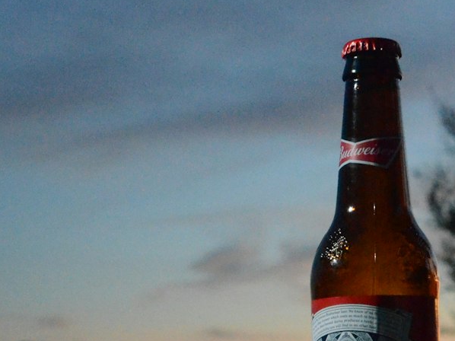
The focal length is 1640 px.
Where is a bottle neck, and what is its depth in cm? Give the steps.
Position in the image: (376, 149)
Opposite edges: (371, 74), (373, 214)
Size in the image = √((373 - 371)² + (214 - 74)²) = 140 px
True size ≈ 6.9 cm
Depth = focal length · true size / size in the image = 1640 · 6.9 / 140 = 80.8 cm
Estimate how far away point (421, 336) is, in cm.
73.2
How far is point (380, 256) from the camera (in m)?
0.82
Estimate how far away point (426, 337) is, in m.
0.73
